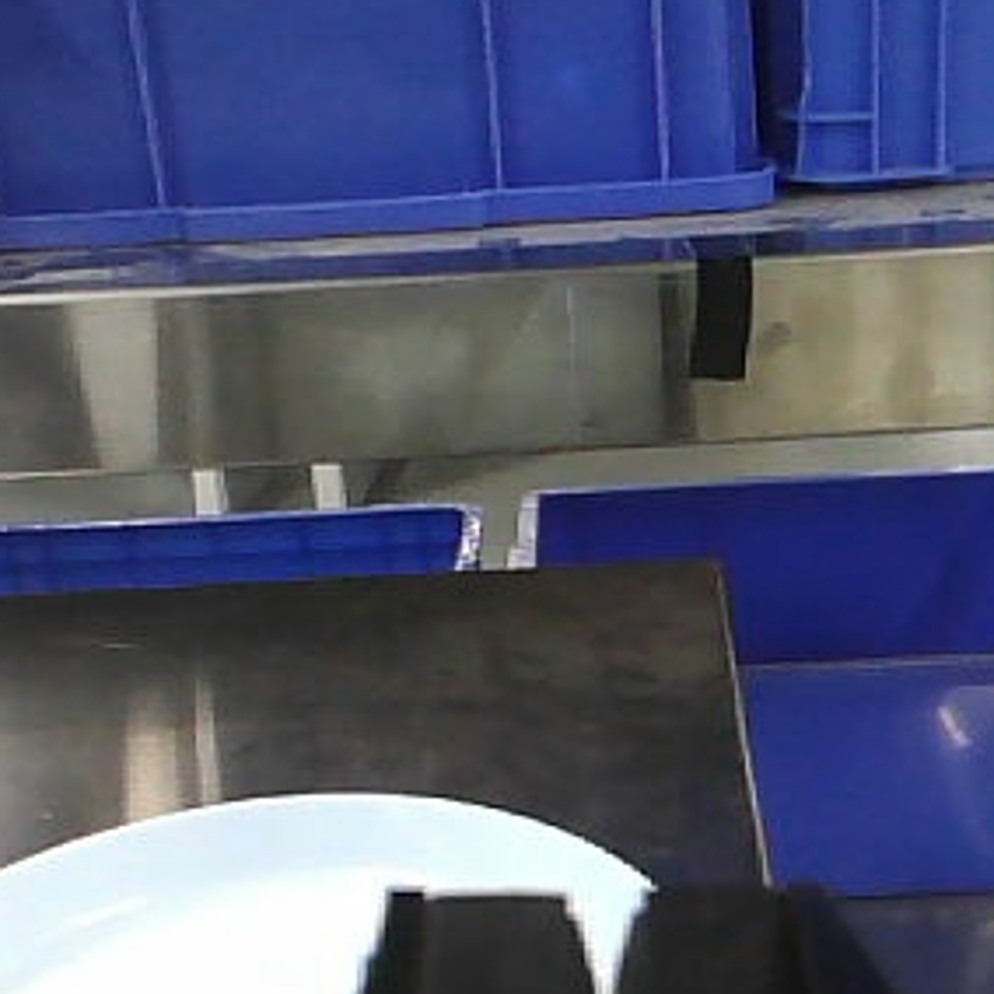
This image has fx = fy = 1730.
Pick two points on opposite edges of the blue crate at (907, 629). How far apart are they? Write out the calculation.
True size ≈ 30.2 cm
Opposite edges: (902, 476), (916, 892)
Size in the image = √((916 - 902)² + (892 - 476)²) = 416 px
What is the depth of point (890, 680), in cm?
107.7
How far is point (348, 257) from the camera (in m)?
0.618
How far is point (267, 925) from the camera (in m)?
0.378
